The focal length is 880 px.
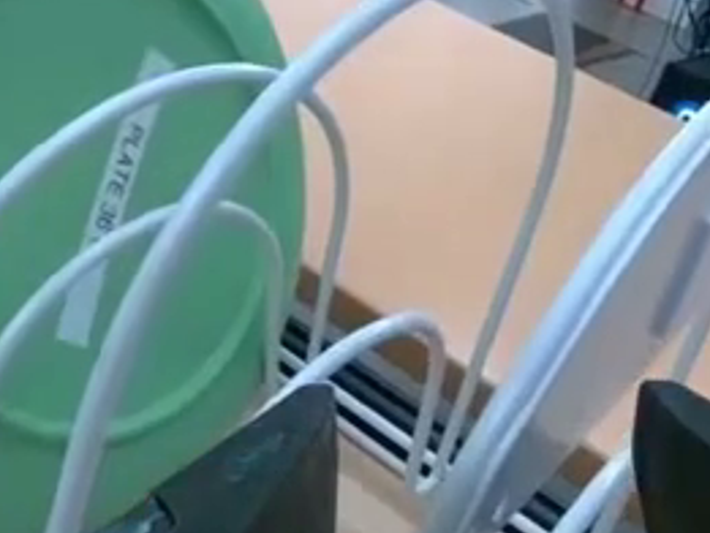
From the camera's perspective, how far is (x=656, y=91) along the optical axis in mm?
2395

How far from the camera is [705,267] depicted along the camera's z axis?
0.173 metres

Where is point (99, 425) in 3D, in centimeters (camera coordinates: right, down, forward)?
(-4.3, 2.7, 15.3)

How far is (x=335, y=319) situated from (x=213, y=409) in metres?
0.216

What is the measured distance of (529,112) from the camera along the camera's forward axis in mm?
918

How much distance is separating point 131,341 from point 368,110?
66.8 cm

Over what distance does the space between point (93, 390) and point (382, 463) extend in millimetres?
271

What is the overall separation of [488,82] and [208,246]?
717 mm

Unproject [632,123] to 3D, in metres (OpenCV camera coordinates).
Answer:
(0.314, -0.161, 0.989)

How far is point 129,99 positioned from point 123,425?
113 mm

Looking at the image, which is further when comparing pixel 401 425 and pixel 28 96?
pixel 401 425

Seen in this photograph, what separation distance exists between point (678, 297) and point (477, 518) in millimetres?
71

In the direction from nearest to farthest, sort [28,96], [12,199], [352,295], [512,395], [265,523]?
[265,523] < [512,395] < [12,199] < [28,96] < [352,295]

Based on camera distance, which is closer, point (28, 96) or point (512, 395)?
point (512, 395)

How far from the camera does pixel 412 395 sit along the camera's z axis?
1.449ft

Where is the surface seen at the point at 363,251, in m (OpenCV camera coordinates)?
(0.006, -0.010, 0.575)

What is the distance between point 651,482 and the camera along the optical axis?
97 millimetres

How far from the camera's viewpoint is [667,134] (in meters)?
0.997

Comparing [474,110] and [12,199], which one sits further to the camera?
[474,110]

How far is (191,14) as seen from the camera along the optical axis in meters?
0.301

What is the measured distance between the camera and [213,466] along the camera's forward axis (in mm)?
82

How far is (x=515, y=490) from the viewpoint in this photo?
0.125 metres

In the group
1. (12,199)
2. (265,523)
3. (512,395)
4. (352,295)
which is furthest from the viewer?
(352,295)
